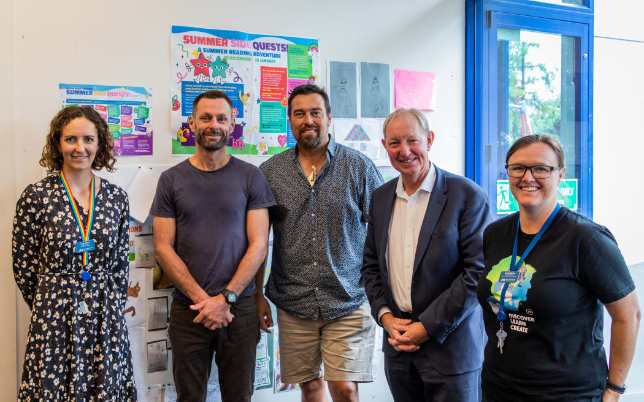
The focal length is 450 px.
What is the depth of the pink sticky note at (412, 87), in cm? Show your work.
Endpoints: (415, 70), (415, 109)
Physical span ≈ 24.8 cm
Span in the image = 109 − 70 = 39 px
Depth = focal length × physical span ÷ span in the image = 450 × 24.8 ÷ 39 = 286.2 cm
